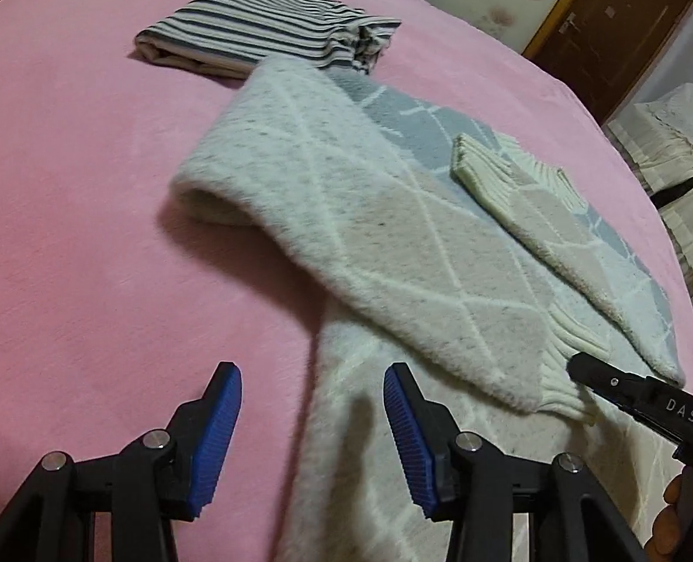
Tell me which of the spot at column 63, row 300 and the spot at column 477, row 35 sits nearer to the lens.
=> the spot at column 63, row 300
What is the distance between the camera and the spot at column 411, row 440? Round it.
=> roughly 9 cm
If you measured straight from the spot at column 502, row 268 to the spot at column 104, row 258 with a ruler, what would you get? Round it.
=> roughly 22 cm
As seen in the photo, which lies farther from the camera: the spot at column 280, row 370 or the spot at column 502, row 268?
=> the spot at column 502, row 268
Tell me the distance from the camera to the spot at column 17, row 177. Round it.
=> roughly 13 cm
